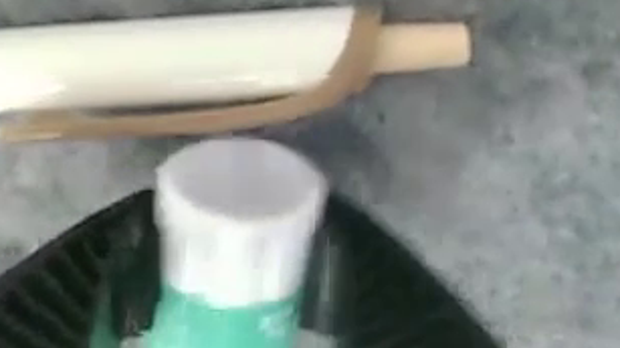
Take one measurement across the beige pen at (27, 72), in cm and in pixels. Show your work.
Actual size ~ 1.4 cm
Opposite edges: (25, 27), (32, 138)
Size in the image = sqrt((32 - 25)**2 + (138 - 27)**2) = 111 px
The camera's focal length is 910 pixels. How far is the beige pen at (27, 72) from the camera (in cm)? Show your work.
Distance = focal length * actual size / size in the image = 910 * 1.4 / 111 = 11.5 cm
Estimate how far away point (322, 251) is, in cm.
11.6
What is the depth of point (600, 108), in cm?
11.9
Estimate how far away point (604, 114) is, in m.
0.119
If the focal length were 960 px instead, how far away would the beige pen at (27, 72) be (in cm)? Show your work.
Distance = focal length * actual size / size in the image = 960 * 1.4 / 111 = 12.1 cm
